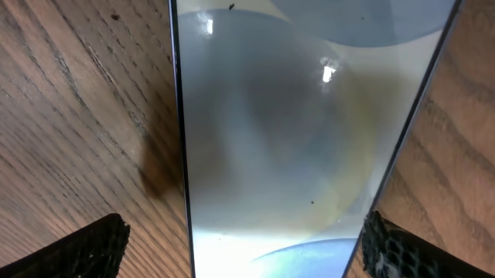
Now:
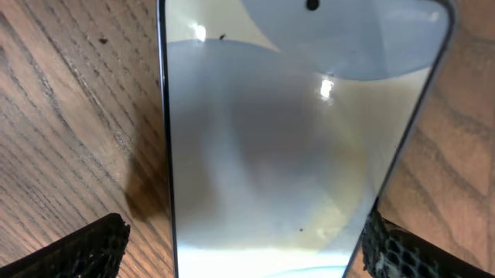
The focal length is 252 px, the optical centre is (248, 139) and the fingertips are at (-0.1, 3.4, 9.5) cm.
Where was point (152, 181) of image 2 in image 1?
[166, 158]
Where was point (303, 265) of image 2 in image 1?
[314, 238]
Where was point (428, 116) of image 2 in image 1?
[439, 85]
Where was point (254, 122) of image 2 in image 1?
[264, 93]
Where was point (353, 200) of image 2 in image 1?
[363, 172]
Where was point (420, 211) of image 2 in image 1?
[431, 185]
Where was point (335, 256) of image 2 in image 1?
[346, 229]
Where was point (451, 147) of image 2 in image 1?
[462, 117]
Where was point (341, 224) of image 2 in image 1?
[352, 196]
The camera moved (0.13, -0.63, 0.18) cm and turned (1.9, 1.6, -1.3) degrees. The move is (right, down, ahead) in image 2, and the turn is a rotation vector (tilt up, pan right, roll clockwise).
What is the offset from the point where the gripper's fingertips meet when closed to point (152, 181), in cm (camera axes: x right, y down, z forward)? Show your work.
Match in image 1: (166, 158)
Lens distortion: small
Without the rotation = (166, 158) rotated by (-1.9, -1.6, 1.3) degrees = (157, 165)
Shift in y = 165 − 181 = -16 px
Pixels from centre = 165 − 139 = 26 px
Depth = (focal length × move down − pixels from centre × move ahead) / shift = (252 × (-0.63) − 26 × 0.18) / (-16) = (-158.76 − 4.68) / (-16) = -163.44 / (-16) = 10.2 cm
Right of the camera = (x − centre x) × depth / focal length = (152 − 248) × 10.2 / 252 = -3.9 cm
Down from the camera = (y − centre y) × depth / focal length = (181 − 139) × 10.2 / 252 = 1.7 cm
From the fingertips = (right, down, depth) − fingertips = (-3.9, 1.7, 10.2) − (-0.1, 3.4, 9.5) = (-3.8, -1.7, 0.7) cm
If I closed now, would that point be between the fingertips? maybe
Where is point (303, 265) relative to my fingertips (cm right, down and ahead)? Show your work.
Match in image 1: (314, 238)
Lens distortion: small
Without the rotation = (314, 238) rotated by (-1.9, -1.6, 1.3) degrees = (305, 248)
Shift in y = 248 − 265 = -17 px
Pixels from centre = 248 − 139 = 109 px
Depth = (focal length × move down − pixels from centre × move ahead) / shift = (252 × (-0.63) − 109 × 0.18) / (-17) = (-158.76 − 19.62) / (-17) = -178.38 / (-17) = 10.5 cm
Right of the camera = (x − centre x) × depth / focal length = (303 − 248) × 10.5 / 252 = 2.3 cm
Down from the camera = (y − centre y) × depth / focal length = (265 − 139) × 10.5 / 252 = 5.2 cm
From the fingertips = (right, down, depth) − fingertips = (2.3, 5.2, 10.5) − (-0.1, 3.4, 9.5) = (2.4, 1.8, 1.0) cm
If I closed now, would that point be between the fingertips? no
